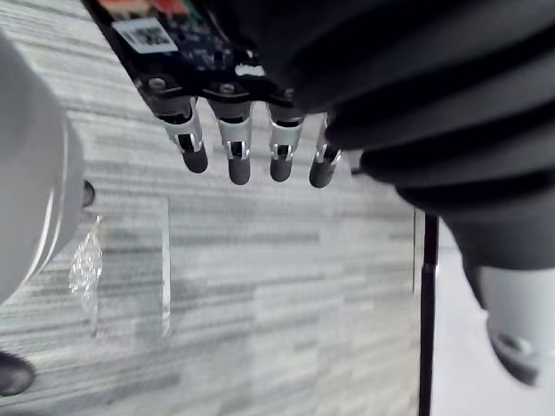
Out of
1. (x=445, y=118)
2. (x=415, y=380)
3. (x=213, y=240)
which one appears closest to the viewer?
(x=445, y=118)

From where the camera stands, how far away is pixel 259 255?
27.83 inches

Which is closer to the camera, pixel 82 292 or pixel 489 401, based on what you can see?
pixel 82 292

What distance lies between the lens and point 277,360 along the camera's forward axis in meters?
0.723

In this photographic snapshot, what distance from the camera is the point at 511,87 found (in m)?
0.053

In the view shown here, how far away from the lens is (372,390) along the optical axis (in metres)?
0.917

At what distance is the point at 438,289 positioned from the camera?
1.057 meters

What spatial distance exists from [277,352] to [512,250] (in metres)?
0.743

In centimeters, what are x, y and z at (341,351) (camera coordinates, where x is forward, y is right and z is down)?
(84.9, 20.8, 47.0)

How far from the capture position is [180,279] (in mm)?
603

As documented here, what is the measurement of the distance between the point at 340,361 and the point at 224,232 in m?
0.581

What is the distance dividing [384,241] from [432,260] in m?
0.266

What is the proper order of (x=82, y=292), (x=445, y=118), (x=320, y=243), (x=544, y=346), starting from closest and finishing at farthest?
(x=445, y=118) → (x=544, y=346) → (x=82, y=292) → (x=320, y=243)

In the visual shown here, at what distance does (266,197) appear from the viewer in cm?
72.6

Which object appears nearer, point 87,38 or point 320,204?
point 87,38

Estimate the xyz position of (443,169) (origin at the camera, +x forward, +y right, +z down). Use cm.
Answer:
(7.5, 4.8, -1.1)

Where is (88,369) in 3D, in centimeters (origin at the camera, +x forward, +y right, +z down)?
(50.9, -36.0, 30.9)

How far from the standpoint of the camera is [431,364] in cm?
105.4

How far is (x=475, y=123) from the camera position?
0.199ft

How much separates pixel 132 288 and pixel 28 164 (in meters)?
0.428

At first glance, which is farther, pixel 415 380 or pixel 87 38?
pixel 415 380

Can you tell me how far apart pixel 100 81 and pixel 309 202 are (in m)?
0.563

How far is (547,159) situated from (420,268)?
3.923 ft
